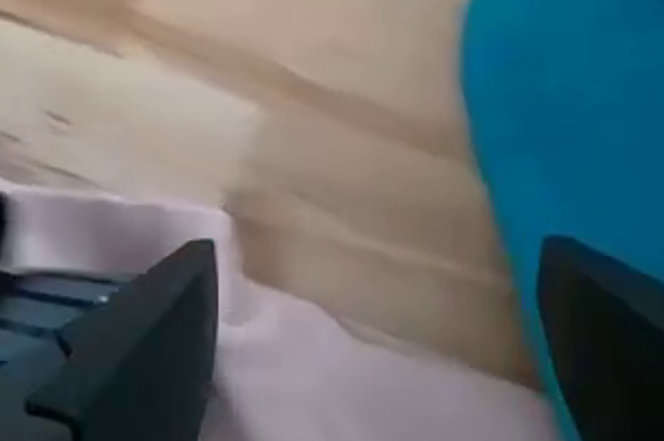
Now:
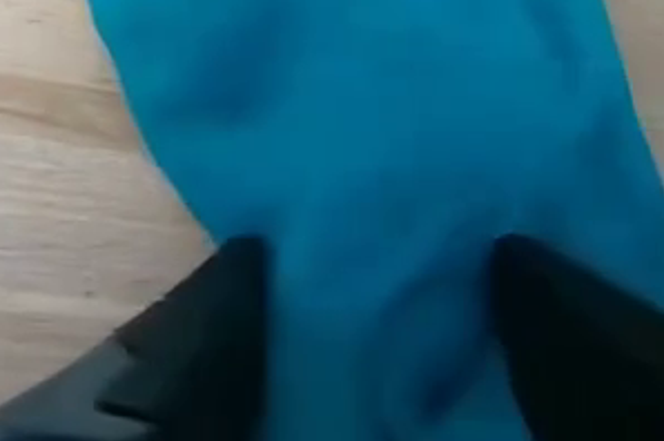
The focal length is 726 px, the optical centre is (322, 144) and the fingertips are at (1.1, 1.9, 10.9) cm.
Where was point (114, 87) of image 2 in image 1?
[463, 129]
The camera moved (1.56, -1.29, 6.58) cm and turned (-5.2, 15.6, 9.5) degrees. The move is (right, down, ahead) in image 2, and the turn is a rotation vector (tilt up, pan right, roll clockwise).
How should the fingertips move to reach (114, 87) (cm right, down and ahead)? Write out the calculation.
Match in image 1: (463, 129)
Lens distortion: small
Without the rotation = (463, 129) rotated by (5.2, -15.6, -9.5) degrees = (255, 57)
Shift in x = 255 - 114 = 141 px
Pixels from centre = 255 - 322 = -67 px
Depth = (focal length * move right - pixels from centre * move ahead) / shift = (726 * 1.56 - (-67) * 6.58) / 141 = (1132.56 - (-440.86)) / 141 = 1573.42 / 141 = 11.2 cm
Right of the camera = (x - centre x) * depth / focal length = (114 - 322) * 11.2 / 726 = -3.2 cm
Down from the camera = (y - centre y) * depth / focal length = (87 - 144) * 11.2 / 726 = -0.9 cm
Offset = (right, down, depth) - fingertips = (-3.2, -0.9, 11.2) - (1.1, 1.9, 10.9) = (-4.3, -2.8, 0.3) cm
Between the fingers? no
